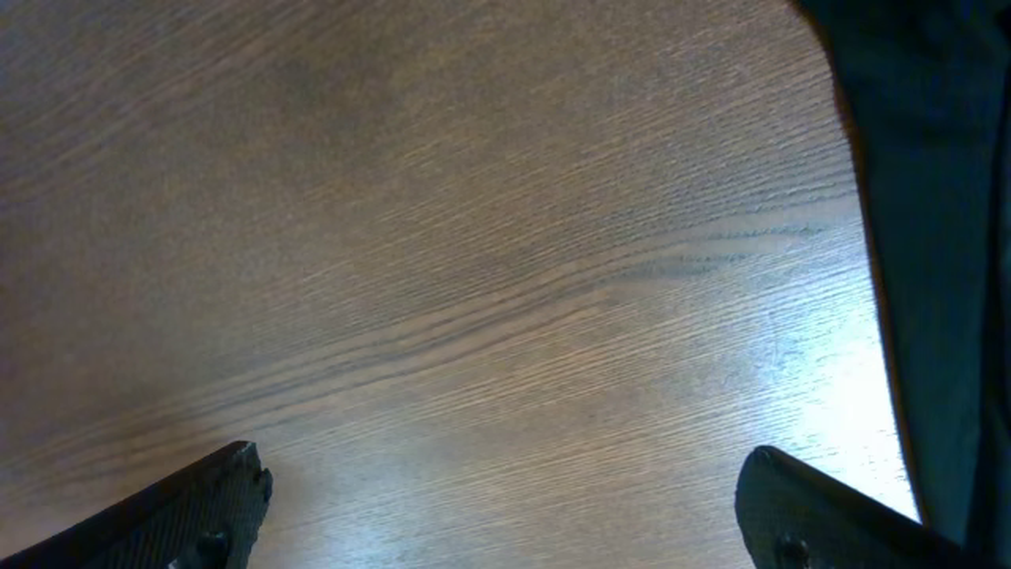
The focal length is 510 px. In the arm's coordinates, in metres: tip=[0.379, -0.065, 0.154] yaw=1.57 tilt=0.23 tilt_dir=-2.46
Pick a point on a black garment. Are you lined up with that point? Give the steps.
Black garment: at (918, 49)
Spot straight below the gripper: (551, 272)
Gap right in the picture ≈ 0.140 m
Gap up in the picture ≈ 0.097 m
Picture right, in the arm's axes = (cos(yaw), sin(yaw)) = (cos(1.57), sin(1.57)) = (0.001, 1.000)
Picture up, in the arm's axes = (-sin(yaw), cos(yaw)) = (-1.000, 0.001)
Move = gap right × picture right + gap up × picture up = 0.140 × (0.001, 1.000) + 0.097 × (-1.000, 0.001) = (-0.097, 0.140) m
Goal = tip + move = (0.379, -0.065) + (-0.097, 0.140) = (0.282, 0.075) m
Length of the move = √((-0.097)² + 0.140²) = 0.170 m
Lined up (within 0.02 m)? 0.170 ≥ 0.02, so no
